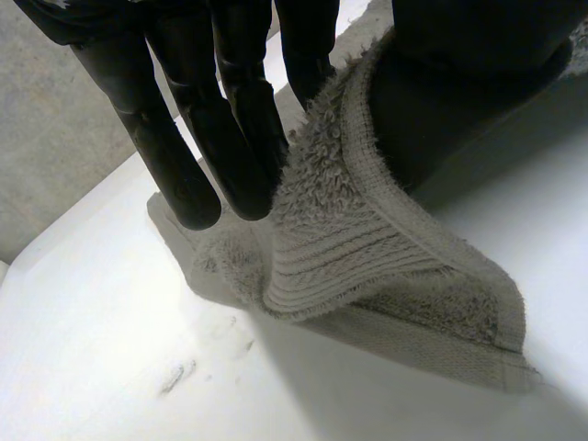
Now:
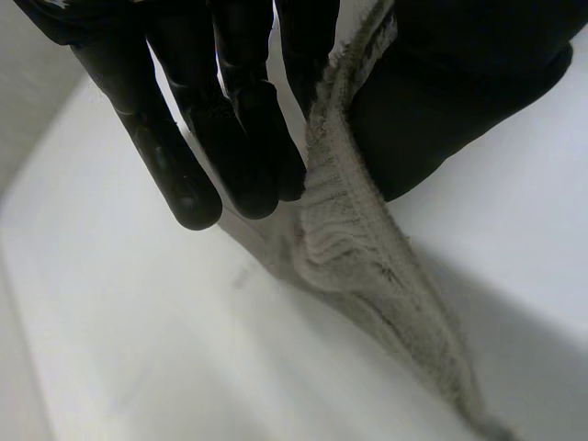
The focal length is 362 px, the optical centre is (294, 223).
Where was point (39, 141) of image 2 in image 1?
[78, 194]
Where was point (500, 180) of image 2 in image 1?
[572, 299]
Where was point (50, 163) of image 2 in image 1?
[77, 214]
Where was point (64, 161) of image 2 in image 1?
[87, 213]
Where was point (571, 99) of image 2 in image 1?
out of view
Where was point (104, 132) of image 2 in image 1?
[129, 191]
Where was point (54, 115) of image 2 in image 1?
[100, 172]
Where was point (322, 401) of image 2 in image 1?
out of view
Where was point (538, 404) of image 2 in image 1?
out of view
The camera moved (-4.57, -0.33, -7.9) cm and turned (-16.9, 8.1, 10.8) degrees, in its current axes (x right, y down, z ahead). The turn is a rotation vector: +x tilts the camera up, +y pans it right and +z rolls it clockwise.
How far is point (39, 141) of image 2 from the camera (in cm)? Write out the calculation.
In image 1: (78, 194)
Lens distortion: small
Corrected for the turn = (78, 194) rotated by (16.9, -8.1, -10.8) degrees = (-27, 127)
Shift in x = -27 - 39 = -66 px
Pixels from centre = -27 - 294 = -321 px
Depth = (focal length * move right - pixels from centre * move ahead) / shift = (362 * (-4.57) - (-321) * (-7.9)) / (-66) = (-1654.34 - 2535.9) / (-66) = -4190.24 / (-66) = 63.5 cm
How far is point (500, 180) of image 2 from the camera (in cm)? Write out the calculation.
In image 1: (572, 299)
Lens distortion: small
Corrected for the turn = (572, 299) rotated by (16.9, -8.1, -10.8) degrees = (497, 145)
Shift in y = 145 - 180 = -35 px
Pixels from centre = 145 - 223 = -78 px
Depth = (focal length * move down - pixels from centre * move ahead) / shift = (362 * (-0.33) - (-78) * (-7.9)) / (-35) = (-119.46 - 616.2) / (-35) = -735.66 / (-35) = 21.0 cm
